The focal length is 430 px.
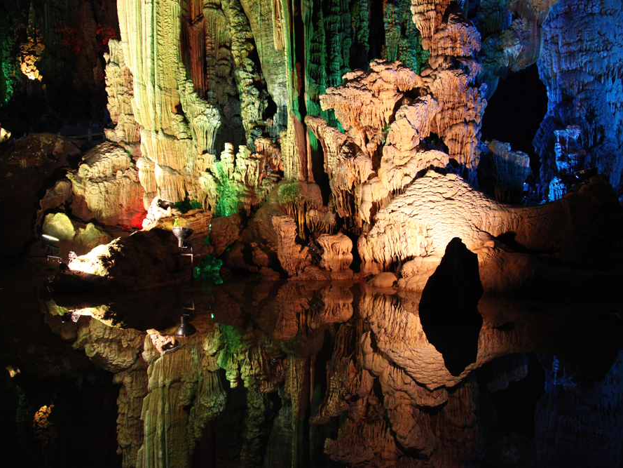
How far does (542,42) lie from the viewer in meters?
11.2

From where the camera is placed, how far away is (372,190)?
732cm

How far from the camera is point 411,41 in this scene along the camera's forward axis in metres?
8.88

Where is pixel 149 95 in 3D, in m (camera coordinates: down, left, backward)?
(-3.26, 3.82, -10.25)

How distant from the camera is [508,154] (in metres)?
9.07

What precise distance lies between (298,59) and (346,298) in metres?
6.20

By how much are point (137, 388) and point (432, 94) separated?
22.1 ft

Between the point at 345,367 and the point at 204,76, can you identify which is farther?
the point at 204,76

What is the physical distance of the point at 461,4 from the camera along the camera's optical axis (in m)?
8.07

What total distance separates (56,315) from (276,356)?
297 centimetres

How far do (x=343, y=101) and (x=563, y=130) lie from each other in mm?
6858

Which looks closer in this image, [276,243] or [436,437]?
[436,437]

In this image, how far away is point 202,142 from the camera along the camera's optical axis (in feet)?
34.1

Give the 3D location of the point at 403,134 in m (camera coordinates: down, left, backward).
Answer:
(-1.58, -1.46, -6.93)

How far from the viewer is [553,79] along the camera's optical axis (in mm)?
11565

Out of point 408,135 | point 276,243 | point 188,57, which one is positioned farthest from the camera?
point 188,57

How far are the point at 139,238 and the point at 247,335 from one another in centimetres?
423

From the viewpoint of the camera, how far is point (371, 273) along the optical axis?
7.38 m

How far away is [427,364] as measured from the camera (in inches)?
115

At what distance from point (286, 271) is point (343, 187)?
6.19 ft

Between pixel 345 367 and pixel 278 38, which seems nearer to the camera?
pixel 345 367

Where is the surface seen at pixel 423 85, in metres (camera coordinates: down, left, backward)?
(-2.59, -1.96, -7.59)

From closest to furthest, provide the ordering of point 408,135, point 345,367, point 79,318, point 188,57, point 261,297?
point 345,367 → point 79,318 → point 261,297 → point 408,135 → point 188,57
